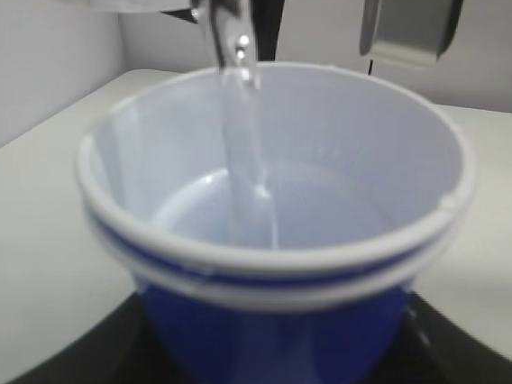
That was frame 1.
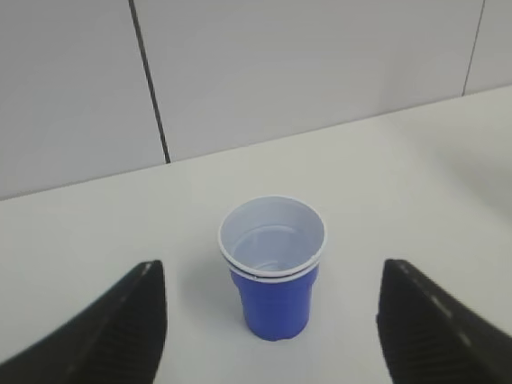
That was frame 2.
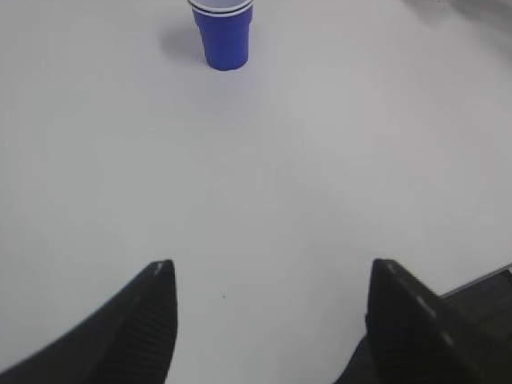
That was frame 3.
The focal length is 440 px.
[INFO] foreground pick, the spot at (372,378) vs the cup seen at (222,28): The spot at (372,378).
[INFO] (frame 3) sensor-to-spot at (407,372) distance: 9.3 centimetres.
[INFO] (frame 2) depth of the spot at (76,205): 45.9 centimetres.
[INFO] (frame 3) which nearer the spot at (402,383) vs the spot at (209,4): The spot at (402,383).
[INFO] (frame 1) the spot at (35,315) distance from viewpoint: 29.5 centimetres.
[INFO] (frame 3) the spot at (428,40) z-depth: 53.1 centimetres.
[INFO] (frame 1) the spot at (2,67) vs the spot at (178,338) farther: The spot at (2,67).
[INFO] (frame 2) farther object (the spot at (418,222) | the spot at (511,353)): The spot at (418,222).
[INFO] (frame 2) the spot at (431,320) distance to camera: 8.7 centimetres.
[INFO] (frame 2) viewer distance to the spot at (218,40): 44.0 centimetres.
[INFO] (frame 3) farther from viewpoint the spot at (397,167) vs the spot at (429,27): The spot at (429,27).
